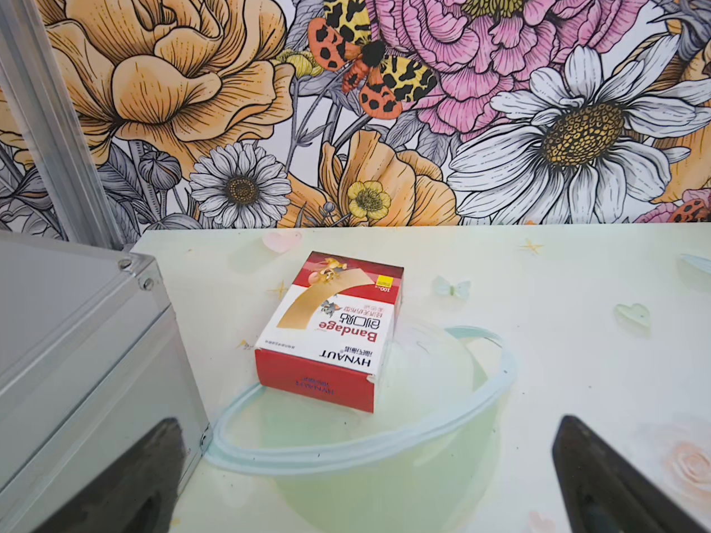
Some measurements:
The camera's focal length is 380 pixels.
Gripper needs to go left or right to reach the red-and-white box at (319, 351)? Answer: left
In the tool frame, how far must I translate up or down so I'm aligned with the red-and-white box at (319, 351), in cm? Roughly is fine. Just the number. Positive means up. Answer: -13
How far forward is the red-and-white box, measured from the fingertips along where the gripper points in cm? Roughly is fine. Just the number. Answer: 16
